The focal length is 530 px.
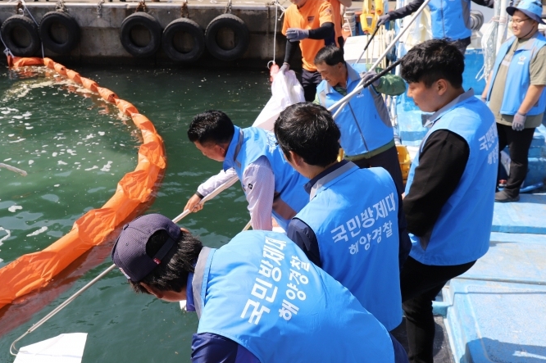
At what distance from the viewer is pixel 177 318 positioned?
403cm

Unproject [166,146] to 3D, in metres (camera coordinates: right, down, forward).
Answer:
(-1.56, -0.51, 7.68)

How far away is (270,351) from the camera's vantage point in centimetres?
135

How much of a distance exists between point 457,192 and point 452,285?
1.18 metres

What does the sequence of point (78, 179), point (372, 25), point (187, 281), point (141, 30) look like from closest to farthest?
point (187, 281) → point (78, 179) → point (372, 25) → point (141, 30)

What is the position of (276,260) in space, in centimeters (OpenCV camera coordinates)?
(1, 22, 148)

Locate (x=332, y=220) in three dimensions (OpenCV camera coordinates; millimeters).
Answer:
(201, 134, 1853)

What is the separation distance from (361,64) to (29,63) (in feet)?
27.3

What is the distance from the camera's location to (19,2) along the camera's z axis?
499 inches

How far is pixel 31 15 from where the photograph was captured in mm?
12581

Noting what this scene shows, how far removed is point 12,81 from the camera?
11.1 metres

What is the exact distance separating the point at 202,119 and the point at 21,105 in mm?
7796

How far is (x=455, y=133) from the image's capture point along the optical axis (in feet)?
7.29

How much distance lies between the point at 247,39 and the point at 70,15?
4.39 metres

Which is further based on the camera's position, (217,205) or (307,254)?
(217,205)

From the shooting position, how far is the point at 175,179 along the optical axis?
6.48 metres

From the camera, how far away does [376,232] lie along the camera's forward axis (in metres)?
1.94

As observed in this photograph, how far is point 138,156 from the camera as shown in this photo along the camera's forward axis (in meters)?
6.89

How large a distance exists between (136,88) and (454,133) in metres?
9.62

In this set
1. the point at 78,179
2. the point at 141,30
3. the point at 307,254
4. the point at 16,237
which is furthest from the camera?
the point at 141,30

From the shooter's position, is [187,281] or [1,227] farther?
[1,227]

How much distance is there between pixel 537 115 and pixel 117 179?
14.9 feet

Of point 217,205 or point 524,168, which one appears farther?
point 217,205
